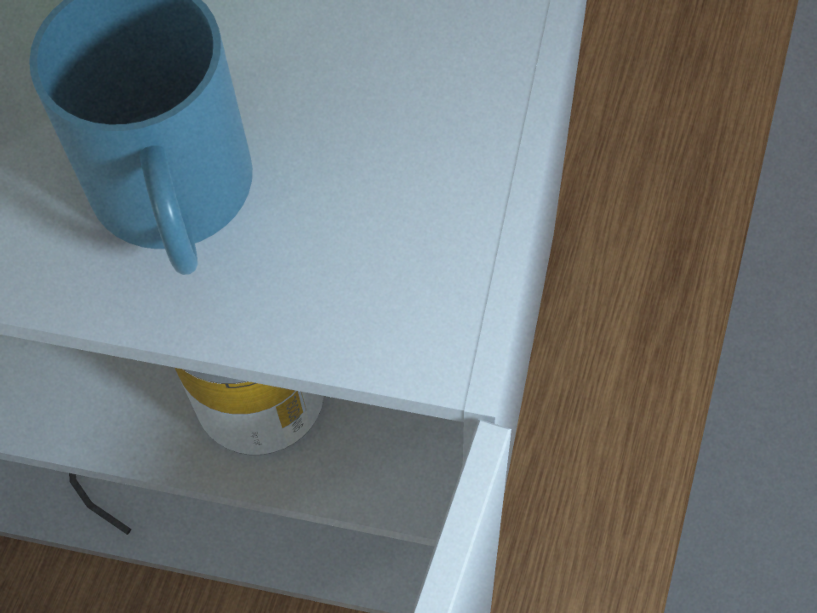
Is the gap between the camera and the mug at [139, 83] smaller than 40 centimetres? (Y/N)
N
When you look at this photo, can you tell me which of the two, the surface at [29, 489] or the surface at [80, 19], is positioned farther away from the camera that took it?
the surface at [29, 489]
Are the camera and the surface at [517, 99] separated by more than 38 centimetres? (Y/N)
Y
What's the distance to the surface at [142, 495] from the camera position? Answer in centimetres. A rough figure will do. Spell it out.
ninety-four centimetres
